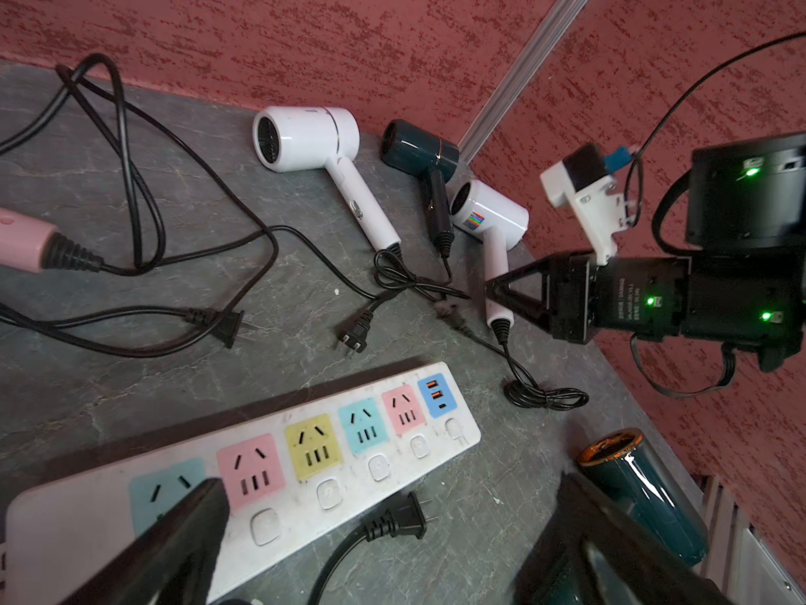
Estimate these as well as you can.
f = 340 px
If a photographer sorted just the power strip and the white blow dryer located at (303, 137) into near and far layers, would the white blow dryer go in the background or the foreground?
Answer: the background
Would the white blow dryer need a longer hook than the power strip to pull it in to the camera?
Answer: yes
